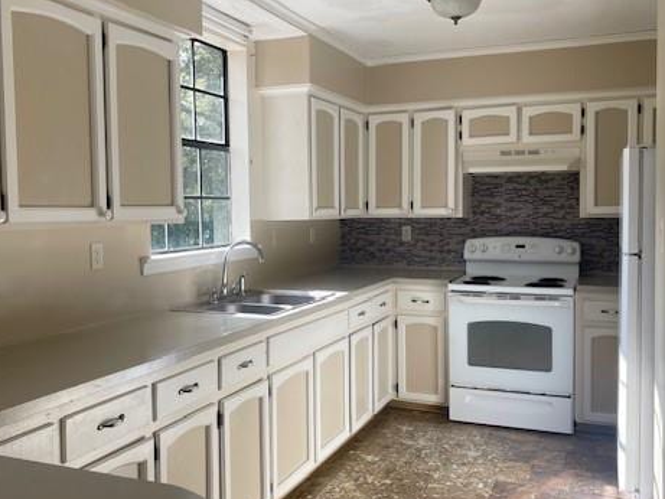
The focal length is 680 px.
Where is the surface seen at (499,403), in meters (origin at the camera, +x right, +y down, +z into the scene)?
(1.02, 0.94, 4.20)

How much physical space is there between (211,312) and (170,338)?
0.61 meters

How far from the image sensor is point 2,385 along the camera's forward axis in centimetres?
174

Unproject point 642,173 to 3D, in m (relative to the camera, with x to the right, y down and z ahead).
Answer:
(1.35, -0.33, 2.99)

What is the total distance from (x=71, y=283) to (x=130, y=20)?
3.21 ft

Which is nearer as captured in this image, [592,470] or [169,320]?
[169,320]

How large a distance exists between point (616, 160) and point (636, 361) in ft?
5.21

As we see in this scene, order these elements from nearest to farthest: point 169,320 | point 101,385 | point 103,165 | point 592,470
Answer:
point 101,385 < point 103,165 < point 169,320 < point 592,470

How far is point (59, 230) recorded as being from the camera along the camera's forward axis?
8.01 ft

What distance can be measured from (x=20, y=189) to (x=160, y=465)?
951 millimetres

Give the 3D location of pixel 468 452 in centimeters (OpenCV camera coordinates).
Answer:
(75, 113, 383)

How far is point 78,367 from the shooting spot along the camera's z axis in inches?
77.0

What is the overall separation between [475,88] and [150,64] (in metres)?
2.66

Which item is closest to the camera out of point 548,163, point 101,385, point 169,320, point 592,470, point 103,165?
point 101,385

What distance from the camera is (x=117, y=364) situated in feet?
6.58

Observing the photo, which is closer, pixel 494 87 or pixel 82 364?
pixel 82 364

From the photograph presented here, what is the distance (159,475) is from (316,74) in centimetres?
257

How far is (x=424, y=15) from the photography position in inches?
146

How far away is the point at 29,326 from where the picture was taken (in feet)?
7.60

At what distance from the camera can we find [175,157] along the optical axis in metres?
2.60

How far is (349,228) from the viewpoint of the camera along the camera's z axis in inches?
206

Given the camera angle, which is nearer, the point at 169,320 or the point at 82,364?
the point at 82,364

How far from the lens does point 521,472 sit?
11.6 feet
